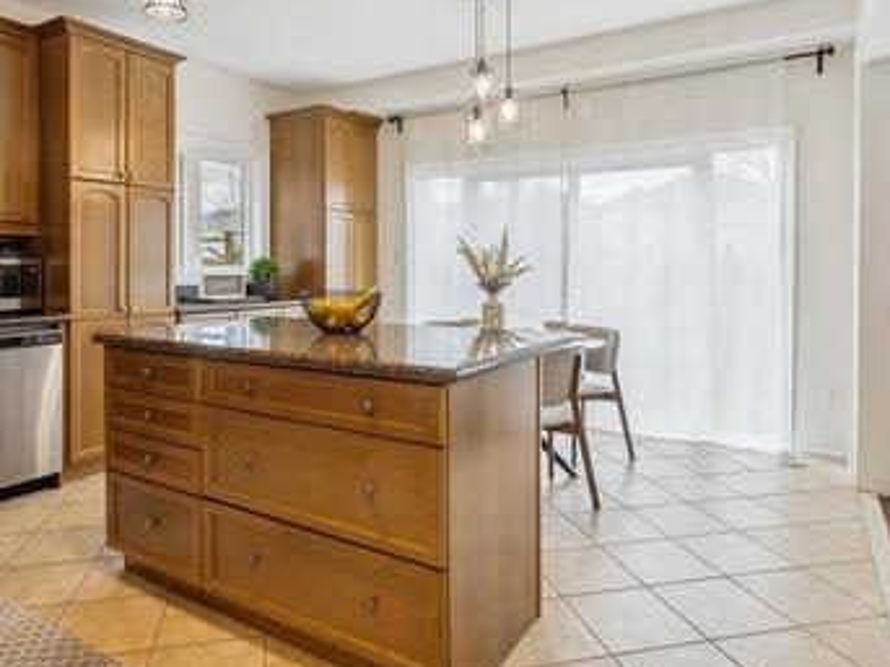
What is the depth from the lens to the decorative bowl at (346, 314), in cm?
237.7
